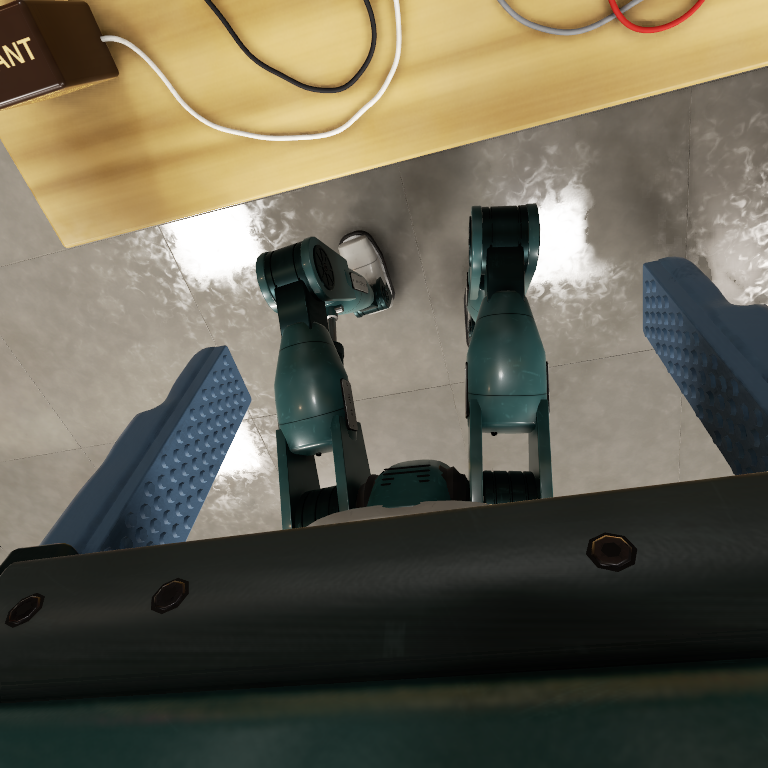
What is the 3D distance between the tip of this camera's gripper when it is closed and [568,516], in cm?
9.5

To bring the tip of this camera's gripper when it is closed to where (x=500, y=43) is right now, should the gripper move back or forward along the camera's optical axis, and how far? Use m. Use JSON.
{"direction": "forward", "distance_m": 0.245}

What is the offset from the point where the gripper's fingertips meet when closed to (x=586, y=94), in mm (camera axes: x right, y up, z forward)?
(138, 202, 259)

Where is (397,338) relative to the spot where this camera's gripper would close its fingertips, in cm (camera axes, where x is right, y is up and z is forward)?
(2.4, 10.7, 130.0)

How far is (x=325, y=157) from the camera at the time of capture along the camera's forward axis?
0.449 meters

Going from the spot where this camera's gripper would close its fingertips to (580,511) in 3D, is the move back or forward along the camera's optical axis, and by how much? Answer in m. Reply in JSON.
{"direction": "back", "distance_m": 0.090}

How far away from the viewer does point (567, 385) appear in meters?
1.492

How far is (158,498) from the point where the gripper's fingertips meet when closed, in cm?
7.8

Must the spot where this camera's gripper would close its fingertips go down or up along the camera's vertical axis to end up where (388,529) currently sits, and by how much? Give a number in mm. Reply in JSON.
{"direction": "down", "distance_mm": 30}

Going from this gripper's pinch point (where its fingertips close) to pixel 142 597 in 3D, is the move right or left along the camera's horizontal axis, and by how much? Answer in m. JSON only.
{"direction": "left", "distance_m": 0.041}

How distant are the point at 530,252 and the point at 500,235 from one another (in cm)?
4.9

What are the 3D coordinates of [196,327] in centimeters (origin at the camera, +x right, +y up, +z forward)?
(-50.0, 15.1, 148.1)

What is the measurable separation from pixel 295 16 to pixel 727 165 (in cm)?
111.0

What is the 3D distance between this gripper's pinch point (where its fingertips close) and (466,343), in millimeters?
1312

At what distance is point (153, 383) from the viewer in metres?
1.596

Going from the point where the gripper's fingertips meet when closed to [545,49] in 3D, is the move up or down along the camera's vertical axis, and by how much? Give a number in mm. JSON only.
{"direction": "up", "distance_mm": 227}

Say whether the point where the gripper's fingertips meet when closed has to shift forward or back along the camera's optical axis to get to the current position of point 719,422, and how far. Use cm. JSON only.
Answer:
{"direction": "back", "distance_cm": 4.9}

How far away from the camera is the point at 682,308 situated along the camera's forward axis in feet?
0.374

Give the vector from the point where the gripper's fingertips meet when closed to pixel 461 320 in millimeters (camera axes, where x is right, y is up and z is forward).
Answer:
(185, 149, 1257)

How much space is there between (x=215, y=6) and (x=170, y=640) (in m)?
0.458
